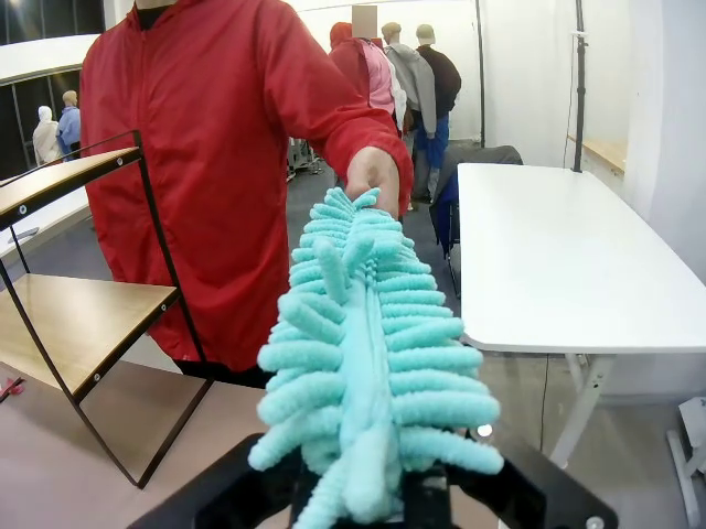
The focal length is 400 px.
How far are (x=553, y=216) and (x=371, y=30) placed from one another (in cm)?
165.5

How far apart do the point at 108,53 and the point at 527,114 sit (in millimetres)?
3293

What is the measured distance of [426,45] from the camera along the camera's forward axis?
9.138 feet

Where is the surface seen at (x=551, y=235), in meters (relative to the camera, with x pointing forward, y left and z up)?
(0.878, -0.480, 0.096)

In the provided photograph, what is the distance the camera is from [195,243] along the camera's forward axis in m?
0.58

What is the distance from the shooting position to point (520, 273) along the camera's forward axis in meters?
0.73

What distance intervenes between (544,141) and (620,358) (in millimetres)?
2404

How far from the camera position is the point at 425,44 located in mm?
2785

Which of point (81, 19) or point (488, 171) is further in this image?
point (81, 19)

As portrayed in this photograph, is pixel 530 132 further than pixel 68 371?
Yes

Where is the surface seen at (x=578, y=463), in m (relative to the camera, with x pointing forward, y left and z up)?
(1.144, -0.806, -0.673)

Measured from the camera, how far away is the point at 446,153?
84.68 inches

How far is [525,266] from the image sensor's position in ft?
2.49

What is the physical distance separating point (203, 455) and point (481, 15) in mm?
3589

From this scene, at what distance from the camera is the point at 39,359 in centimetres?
34.2

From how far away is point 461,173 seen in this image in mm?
1383

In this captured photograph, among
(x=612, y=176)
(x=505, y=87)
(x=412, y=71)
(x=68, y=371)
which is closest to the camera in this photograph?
(x=68, y=371)
